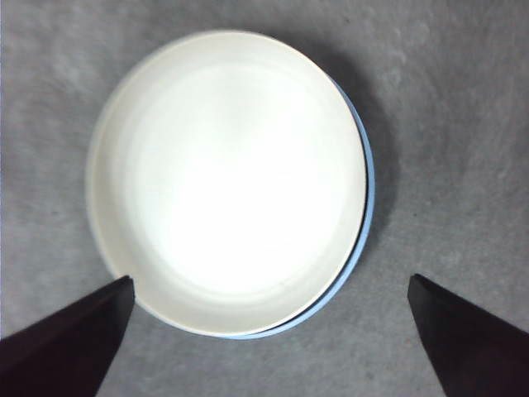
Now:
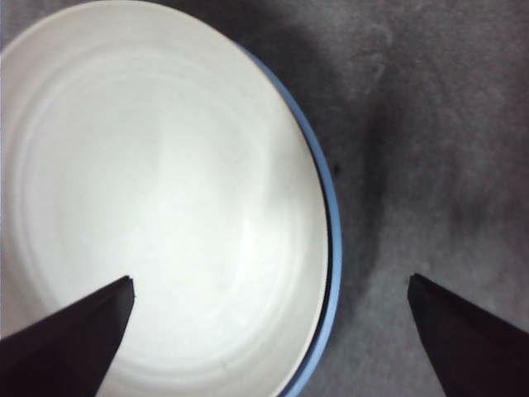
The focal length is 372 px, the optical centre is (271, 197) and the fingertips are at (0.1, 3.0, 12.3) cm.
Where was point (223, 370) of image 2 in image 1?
[281, 287]
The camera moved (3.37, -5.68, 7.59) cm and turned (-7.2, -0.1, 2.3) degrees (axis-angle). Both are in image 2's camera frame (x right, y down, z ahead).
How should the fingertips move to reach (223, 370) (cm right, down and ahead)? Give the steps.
Same point in image 1: (281, 287)
Lens distortion: small
With the camera's turn undone = (281, 287) rotated by (7.2, 0.1, -2.3) degrees = (284, 238)
Disparity in y = 238 − 370 = -132 px
Pixels from centre = 238 − 197 = 41 px
Depth = (focal length × move down − pixels from centre × move ahead) / disparity = (372 × (-5.68) − 41 × 7.59) / (-132) = (-2112.96 − 311.19) / (-132) = -2424.15 / (-132) = 18.4 cm
Right of the camera = (x − centre x) × depth / focal length = (223 − 271) × 18.4 / 372 = -2.4 cm
Down from the camera = (y − centre y) × depth / focal length = (370 − 197) × 18.4 / 372 = 8.6 cm
From the fingertips = (right, down, depth) − fingertips = (-2.4, 8.6, 18.4) − (0.1, 3.0, 12.3) = (-2.5, 5.6, 6.1) cm
Between the fingers? no
